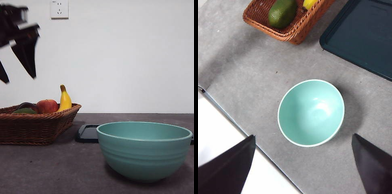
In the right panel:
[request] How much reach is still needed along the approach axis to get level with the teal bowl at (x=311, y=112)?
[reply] Roughly 228 mm.
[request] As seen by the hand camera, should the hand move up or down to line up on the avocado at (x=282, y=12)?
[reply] Move up in the image.
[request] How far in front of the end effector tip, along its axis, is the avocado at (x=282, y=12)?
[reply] About 374 mm.
